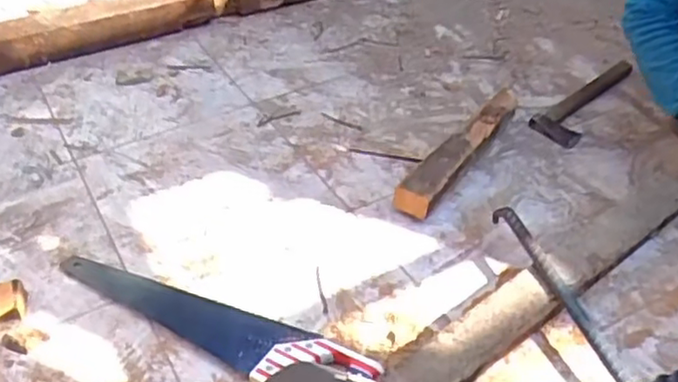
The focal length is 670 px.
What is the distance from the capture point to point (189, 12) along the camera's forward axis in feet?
5.76

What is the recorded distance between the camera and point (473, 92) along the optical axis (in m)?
1.51

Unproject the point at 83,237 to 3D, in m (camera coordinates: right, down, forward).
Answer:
(-0.455, 0.083, 1.145)

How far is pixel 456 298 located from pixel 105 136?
0.81 metres

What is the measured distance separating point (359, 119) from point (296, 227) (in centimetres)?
33.6

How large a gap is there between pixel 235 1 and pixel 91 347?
1.11 metres

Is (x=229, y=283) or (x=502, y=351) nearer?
(x=502, y=351)

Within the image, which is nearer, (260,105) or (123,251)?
(123,251)

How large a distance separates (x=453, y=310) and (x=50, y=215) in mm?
736

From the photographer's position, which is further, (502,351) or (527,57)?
(527,57)

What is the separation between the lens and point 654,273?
1.10 m

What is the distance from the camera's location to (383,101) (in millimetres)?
1455

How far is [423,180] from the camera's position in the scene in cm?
117.4

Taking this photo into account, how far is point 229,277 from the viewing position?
1074 mm

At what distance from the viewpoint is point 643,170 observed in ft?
4.01

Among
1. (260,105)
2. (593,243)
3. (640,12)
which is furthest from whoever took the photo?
(260,105)

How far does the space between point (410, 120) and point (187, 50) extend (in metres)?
0.62

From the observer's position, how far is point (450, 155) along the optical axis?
1.23 metres

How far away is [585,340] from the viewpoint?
973mm

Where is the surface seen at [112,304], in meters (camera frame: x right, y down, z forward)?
(-0.356, 0.179, 1.014)

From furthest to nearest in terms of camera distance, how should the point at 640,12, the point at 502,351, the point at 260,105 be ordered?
the point at 260,105 > the point at 640,12 > the point at 502,351

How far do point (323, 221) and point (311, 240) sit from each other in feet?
0.17

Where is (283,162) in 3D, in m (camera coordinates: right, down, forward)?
(-0.109, -0.055, 1.301)
